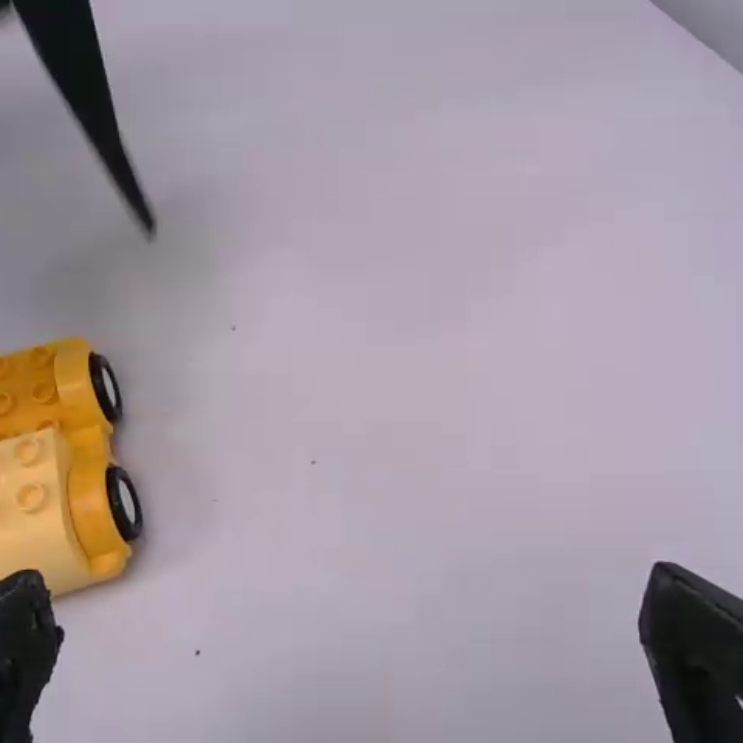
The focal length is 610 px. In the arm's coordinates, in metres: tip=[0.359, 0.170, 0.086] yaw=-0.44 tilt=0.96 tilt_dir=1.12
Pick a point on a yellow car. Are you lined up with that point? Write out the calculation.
Yellow car: pixel (44, 502)
Going straight down, the gripper lands at: (345, 662)
Error right in the image ≈ -0.094 m
Error up in the image ≈ 0.042 m
Image right, in the arm's axes = (cos(yaw), sin(yaw)) = (cos(-0.44), sin(-0.44)) = (0.905, -0.426)
Image up, in the arm's axes = (-sin(yaw), cos(yaw)) = (0.426, 0.905)
Move = error right · image right + error up · image up = -0.094 · (0.905, -0.426) + 0.042 · (0.426, 0.905) = (-0.067, 0.078) m
New position = tip + move = (0.359, 0.170) + (-0.067, 0.078) = (0.292, 0.248) m
Length of the move = √((-0.067)² + 0.078²) = 0.103 m
Lined up (within 0.02 m)? 0.103 ≥ 0.02, so no
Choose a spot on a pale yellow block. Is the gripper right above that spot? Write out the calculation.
Pale yellow block: pixel (13, 506)
Going straight down, the gripper lands at: (345, 662)
Error right in the image ≈ -0.104 m
Error up in the image ≈ 0.042 m
Image right, in the arm's axes = (cos(yaw), sin(yaw)) = (cos(-0.44), sin(-0.44)) = (0.905, -0.426)
Image up, in the arm's axes = (-sin(yaw), cos(yaw)) = (0.426, 0.905)
Move = error right · image right + error up · image up = -0.104 · (0.905, -0.426) + 0.042 · (0.426, 0.905) = (-0.076, 0.082) m
New position = tip + move = (0.359, 0.170) + (-0.076, 0.082) = (0.283, 0.252) m
Length of the move = √((-0.076)² + 0.082²) = 0.112 m
Lined up (within 0.02 m)? 0.112 ≥ 0.02, so no
